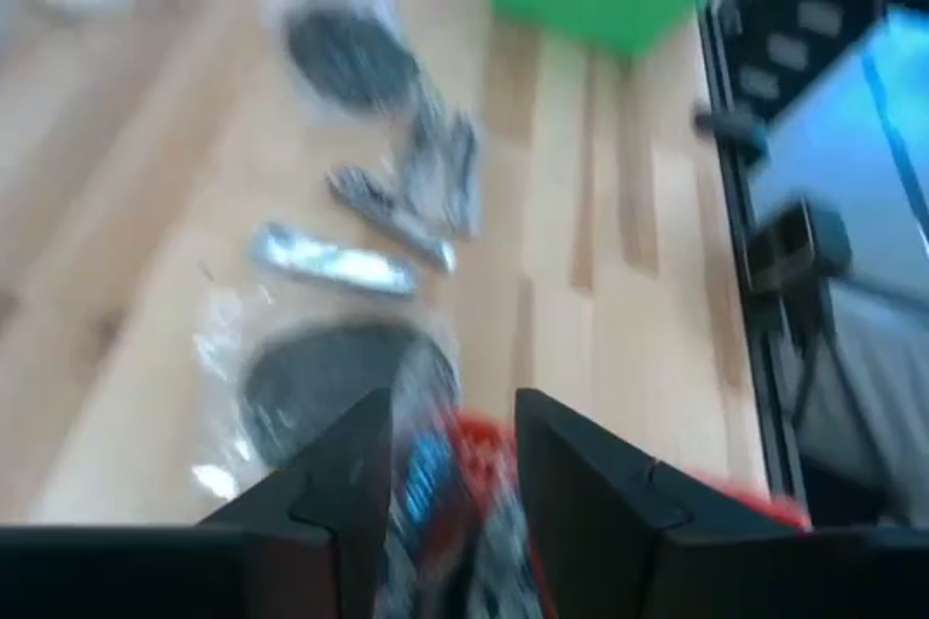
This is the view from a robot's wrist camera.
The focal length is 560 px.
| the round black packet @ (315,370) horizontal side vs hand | left |
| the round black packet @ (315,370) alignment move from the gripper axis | 54 mm to the left and 55 mm down |
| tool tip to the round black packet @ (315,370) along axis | 136 mm |
